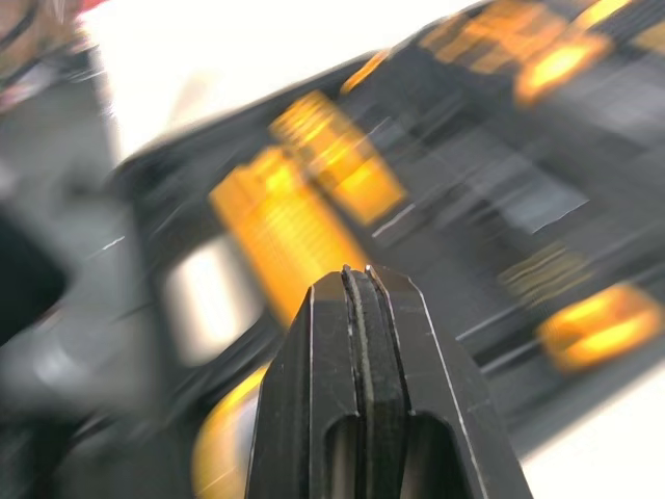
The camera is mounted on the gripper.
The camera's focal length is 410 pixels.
Measured from the camera, the farther of the spot at pixel (400, 401) and the spot at pixel (382, 256) is the spot at pixel (382, 256).
Measured from the camera, the farther of the spot at pixel (299, 125) and the spot at pixel (341, 303) is the spot at pixel (299, 125).
Measured from the camera, the farther of the spot at pixel (520, 355) and the spot at pixel (467, 227) is the spot at pixel (467, 227).
The picture puts the spot at pixel (368, 338) at a depth of 7cm.
distance from the spot at pixel (368, 338) to the spot at pixel (341, 303) is roughly 1cm
The segment joining the spot at pixel (400, 401) and the spot at pixel (520, 355) has a length of 9cm.
